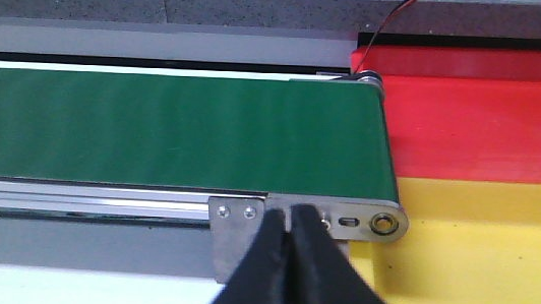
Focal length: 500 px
Q: Which way is the yellow tray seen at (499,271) from the fingertips, left or right, and how far (cm)?
A: 13.4 to the right
Q: tcp to the yellow tray along the approach axis, how far
(Unit: cm) Just the number.
A: 17.1
